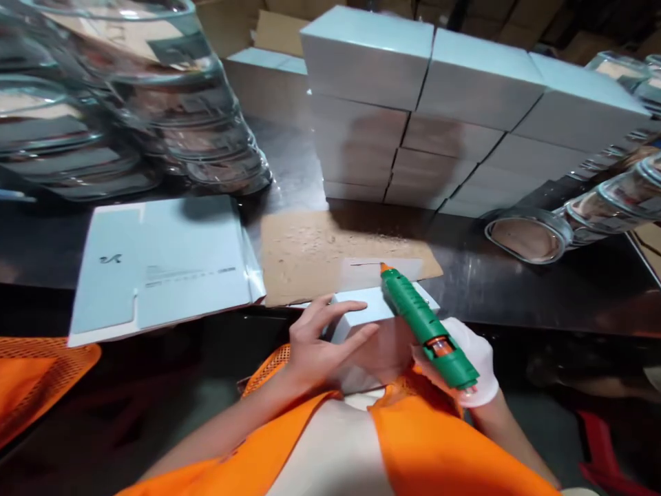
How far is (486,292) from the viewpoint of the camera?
1.255 feet

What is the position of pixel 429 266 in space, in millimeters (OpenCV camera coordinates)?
(202, 50, 414)

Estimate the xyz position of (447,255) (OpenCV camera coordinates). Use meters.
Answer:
(0.252, 0.022, 0.431)

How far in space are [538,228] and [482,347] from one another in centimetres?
35.7

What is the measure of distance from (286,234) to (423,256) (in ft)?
0.954

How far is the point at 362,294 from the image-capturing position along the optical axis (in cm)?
28.4

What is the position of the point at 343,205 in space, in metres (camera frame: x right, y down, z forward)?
(0.035, -0.133, 0.523)

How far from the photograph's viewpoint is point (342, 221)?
1.626 ft

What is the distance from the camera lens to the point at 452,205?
0.454 m

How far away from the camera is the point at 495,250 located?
17.27 inches

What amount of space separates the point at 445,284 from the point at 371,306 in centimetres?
22.4

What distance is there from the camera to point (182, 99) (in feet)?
1.129

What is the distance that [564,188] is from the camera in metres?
0.627

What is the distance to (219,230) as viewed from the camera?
46.9 cm

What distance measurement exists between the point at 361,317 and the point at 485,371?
0.156m

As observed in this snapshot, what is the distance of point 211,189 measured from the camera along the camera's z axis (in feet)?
1.848

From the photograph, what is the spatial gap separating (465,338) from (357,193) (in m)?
0.421

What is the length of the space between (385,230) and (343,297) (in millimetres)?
256
